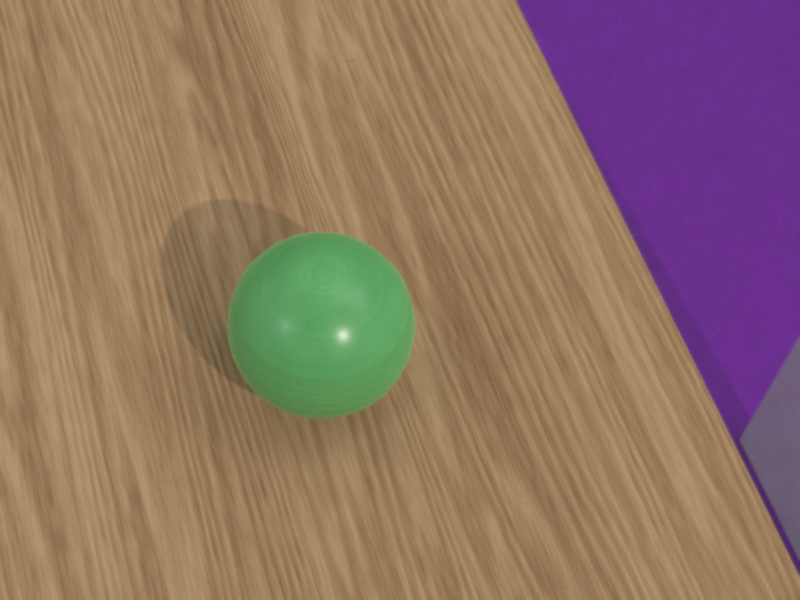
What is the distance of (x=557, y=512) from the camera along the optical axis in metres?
0.438

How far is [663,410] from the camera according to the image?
460mm

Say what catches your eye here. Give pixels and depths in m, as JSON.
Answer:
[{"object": "ball", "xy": [321, 325], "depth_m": 0.407}]

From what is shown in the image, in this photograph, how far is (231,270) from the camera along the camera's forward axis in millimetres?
478

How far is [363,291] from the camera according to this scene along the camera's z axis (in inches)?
16.23

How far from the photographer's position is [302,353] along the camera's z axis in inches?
16.07

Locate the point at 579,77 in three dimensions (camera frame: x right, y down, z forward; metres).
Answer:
(0.186, -0.230, 1.485)

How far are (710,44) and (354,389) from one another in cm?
119.5

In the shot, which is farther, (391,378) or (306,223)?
(306,223)

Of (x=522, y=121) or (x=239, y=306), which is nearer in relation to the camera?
(x=239, y=306)

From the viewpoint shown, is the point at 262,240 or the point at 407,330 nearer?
the point at 407,330

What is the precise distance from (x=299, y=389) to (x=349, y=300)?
0.030 m

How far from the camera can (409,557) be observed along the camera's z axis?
0.427 meters

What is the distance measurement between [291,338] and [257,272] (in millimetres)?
25

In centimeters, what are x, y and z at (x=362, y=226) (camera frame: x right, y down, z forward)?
(-1.3, -2.5, 49.1)

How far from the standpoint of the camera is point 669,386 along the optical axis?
18.29 inches

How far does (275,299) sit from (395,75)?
148 mm

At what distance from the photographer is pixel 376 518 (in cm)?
43.3
